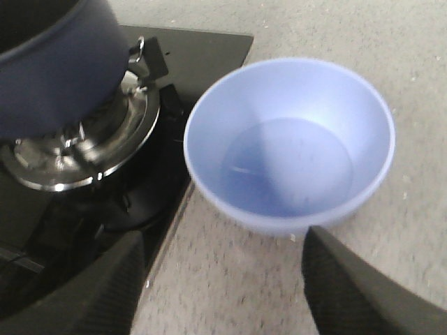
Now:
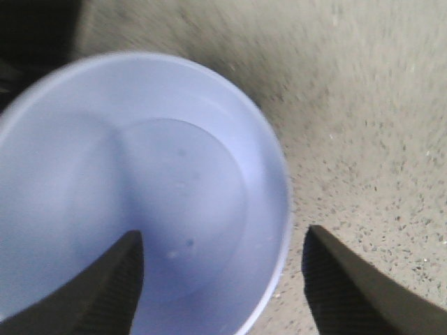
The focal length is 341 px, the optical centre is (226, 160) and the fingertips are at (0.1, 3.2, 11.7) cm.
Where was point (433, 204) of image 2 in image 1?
out of view
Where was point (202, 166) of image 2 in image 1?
[317, 151]
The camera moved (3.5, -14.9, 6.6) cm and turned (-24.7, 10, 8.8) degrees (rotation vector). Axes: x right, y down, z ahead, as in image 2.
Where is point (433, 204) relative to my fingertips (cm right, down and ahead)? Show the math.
Match in image 1: out of view, so can't triangulate
Depth ≈ 21.7 cm
Right of the camera ≈ 13.0 cm
Down from the camera ≈ 2.8 cm
Offset = (right, down, depth) - fingertips = (13.0, 2.8, 21.7) - (0.1, 3.2, 11.7) = (12.9, -0.4, 10.0) cm
If I closed now, would that point be between the fingertips? no
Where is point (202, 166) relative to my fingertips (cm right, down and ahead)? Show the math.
Match in image 1: (317, 151)
Lens distortion: small
Without the rotation = (317, 151) rotated by (24.7, -10, -8.8) degrees = (247, -16)
Shift in y = -16 - 166 = -182 px
Pixels from centre = -16 - 160 = -176 px
Depth = (focal length * move down - pixels from centre * move ahead) / shift = (341 * (-14.9) - (-176) * 6.6) / (-182) = (-5080.9 - (-1161.6)) / (-182) = -3919.3 / (-182) = 21.5 cm
Right of the camera = (x - centre x) * depth / focal length = (202 - 226) * 21.5 / 341 = -1.5 cm
Down from the camera = (y - centre y) * depth / focal length = (166 - 160) * 21.5 / 341 = 0.4 cm
Offset = (right, down, depth) - fingertips = (-1.5, 0.4, 21.5) - (0.1, 3.2, 11.7) = (-1.6, -2.8, 9.8) cm
If I closed now, would that point be between the fingertips? no
